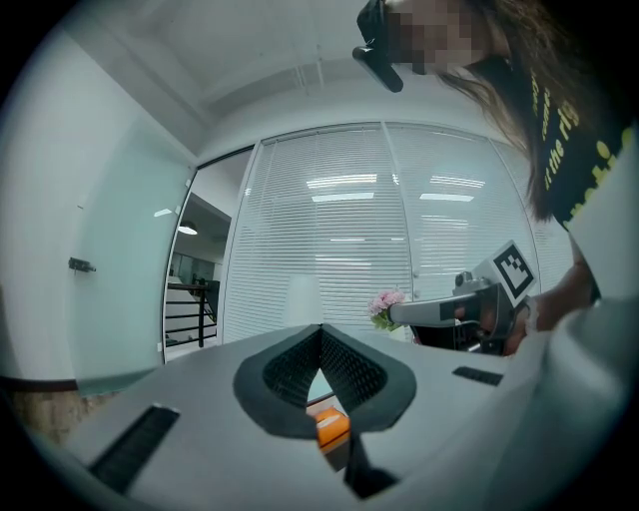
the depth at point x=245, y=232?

around 963 millimeters

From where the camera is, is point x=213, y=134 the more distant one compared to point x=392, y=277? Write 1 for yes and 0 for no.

1

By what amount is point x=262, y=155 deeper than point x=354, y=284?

around 417 millimeters

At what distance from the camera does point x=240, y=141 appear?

around 1240 millimeters

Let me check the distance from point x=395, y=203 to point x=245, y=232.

around 987 millimeters

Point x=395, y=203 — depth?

around 818 millimeters

